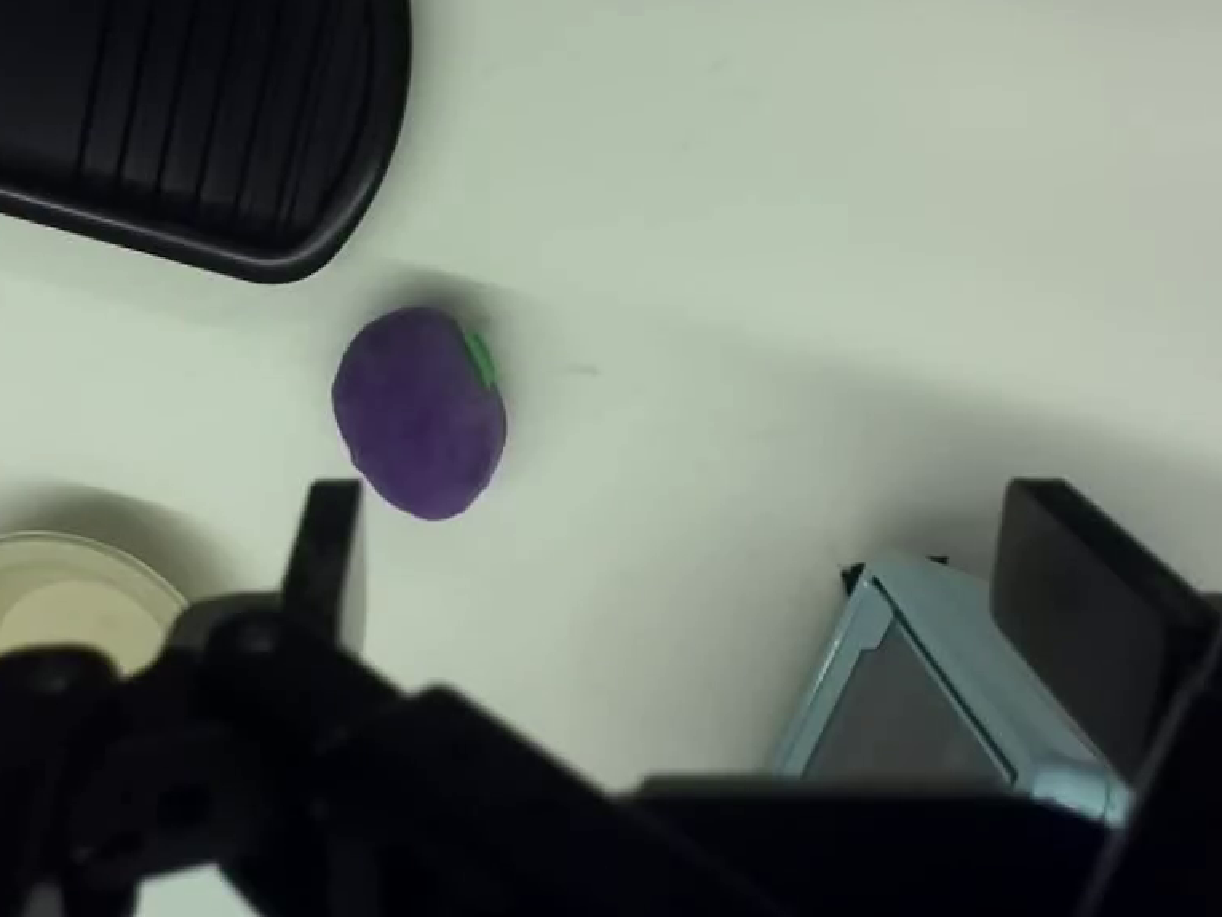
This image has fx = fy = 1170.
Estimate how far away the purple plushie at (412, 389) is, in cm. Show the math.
Actual size ≈ 8.4 cm
Edge pixels: (383, 317), (461, 511)
Apparent size = √((461 - 383)² + (511 - 317)²) = 209 px
Distance from the camera = focal length × actual size / apparent size = 1170 × 8.4 / 209 = 47.0 cm
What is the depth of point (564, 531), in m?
0.524
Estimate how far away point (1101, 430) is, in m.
0.497
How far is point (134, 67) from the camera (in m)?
0.487
